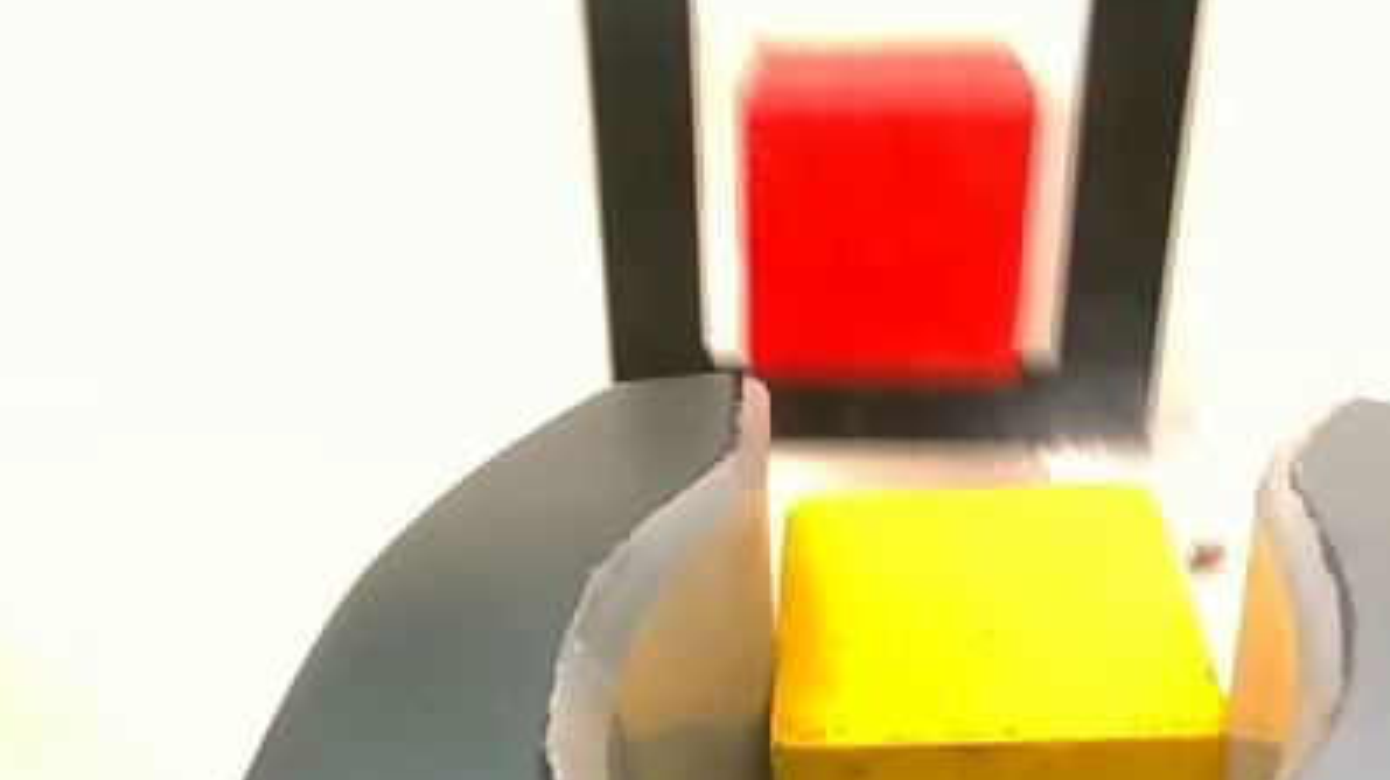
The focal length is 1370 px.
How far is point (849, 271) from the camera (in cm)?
20.2
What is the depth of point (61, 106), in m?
0.224
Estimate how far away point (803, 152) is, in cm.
19.4
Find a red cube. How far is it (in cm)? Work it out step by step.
Location: (891, 152)
Opposite edges: (744, 216), (1024, 216)
Apparent span = 1024 − 744 = 280 px
Real span ≈ 4.0 cm
Distance = focal length × real span / apparent span = 1370 × 4.0 / 280 = 19.6 cm
